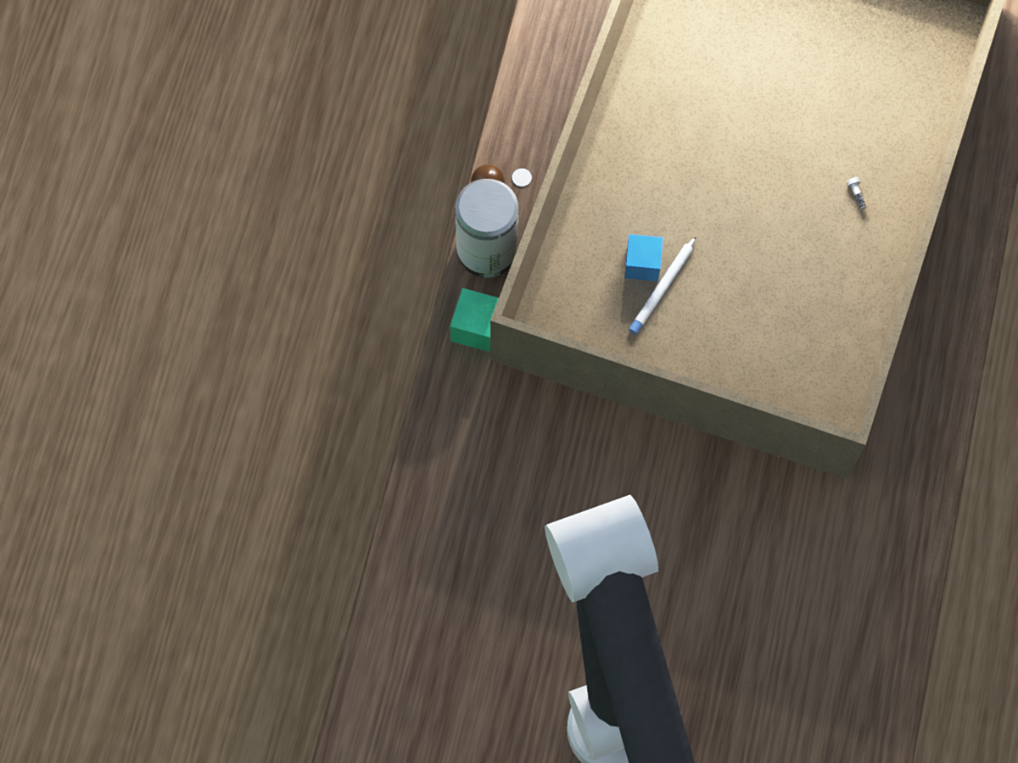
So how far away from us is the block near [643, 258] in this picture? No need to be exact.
approximately 239 cm
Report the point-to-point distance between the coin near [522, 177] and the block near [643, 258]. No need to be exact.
approximately 17 cm
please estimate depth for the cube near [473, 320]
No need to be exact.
approximately 236 cm
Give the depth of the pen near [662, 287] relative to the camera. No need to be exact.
approximately 241 cm
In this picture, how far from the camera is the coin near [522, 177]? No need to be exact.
approximately 246 cm
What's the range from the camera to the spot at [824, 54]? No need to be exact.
approximately 251 cm
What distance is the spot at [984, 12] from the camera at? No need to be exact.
approximately 253 cm
